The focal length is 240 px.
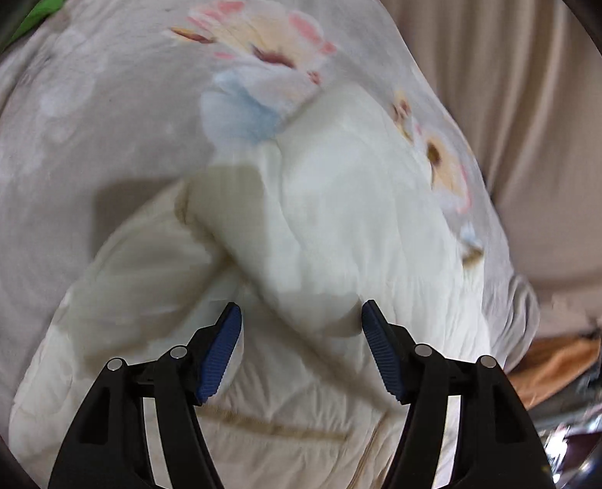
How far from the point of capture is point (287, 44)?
0.207 meters

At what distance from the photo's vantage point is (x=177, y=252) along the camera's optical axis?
10.5 cm

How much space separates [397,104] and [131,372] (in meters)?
0.402

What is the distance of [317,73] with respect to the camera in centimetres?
22.6

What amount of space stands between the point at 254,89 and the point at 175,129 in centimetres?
8.7

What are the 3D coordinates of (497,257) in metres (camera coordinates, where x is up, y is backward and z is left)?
(-0.034, -0.441, -0.486)

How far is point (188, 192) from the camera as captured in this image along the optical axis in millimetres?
110

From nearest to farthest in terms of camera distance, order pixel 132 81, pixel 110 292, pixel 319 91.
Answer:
pixel 110 292 < pixel 132 81 < pixel 319 91

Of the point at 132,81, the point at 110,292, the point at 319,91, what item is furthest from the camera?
the point at 319,91

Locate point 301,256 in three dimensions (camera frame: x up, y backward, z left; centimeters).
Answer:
(-0.6, -11.5, 0.0)

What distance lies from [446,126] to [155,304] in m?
0.516

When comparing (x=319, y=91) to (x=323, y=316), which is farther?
(x=319, y=91)

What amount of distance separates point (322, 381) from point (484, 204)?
50.8cm

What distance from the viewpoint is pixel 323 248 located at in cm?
12.2

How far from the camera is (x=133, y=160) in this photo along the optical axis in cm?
11.4

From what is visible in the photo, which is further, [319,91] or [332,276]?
[319,91]

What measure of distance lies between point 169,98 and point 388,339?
0.202 metres

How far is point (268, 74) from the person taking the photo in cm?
19.0

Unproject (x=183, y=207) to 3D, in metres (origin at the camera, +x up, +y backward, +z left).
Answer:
(0.019, -0.109, 0.060)

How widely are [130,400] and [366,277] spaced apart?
0.128 meters

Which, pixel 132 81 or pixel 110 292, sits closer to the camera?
pixel 110 292

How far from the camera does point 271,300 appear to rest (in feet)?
0.365

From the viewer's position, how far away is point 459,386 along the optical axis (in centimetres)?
5.7
